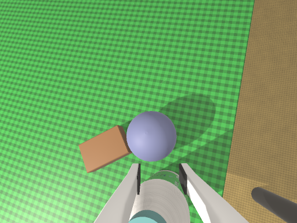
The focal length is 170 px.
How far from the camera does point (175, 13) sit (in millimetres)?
302

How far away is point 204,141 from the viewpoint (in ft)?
0.79

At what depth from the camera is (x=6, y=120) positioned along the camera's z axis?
32.1 centimetres

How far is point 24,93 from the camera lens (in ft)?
1.07

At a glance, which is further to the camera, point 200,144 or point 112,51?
point 112,51

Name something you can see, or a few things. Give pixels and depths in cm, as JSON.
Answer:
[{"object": "ball", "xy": [151, 136], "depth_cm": 19.2}, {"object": "block", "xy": [104, 148], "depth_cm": 24.4}, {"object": "bottle", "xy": [160, 200], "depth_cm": 12.7}]

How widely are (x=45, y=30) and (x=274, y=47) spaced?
1421 mm

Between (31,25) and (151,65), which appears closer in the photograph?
(151,65)

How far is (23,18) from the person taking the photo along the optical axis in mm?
378

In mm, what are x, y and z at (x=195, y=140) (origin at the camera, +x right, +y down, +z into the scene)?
(68, 42, 245)

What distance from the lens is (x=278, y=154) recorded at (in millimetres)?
1033

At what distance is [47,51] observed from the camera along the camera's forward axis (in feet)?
1.12

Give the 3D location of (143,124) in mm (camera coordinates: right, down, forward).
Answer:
(-6, 15, 198)

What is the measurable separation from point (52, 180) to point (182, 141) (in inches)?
8.64

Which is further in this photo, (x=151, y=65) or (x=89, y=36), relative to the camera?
(x=89, y=36)

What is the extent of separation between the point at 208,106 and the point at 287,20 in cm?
148.6

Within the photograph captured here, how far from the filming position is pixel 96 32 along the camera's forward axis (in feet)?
1.08

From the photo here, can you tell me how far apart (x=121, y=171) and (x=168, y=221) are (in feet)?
0.49
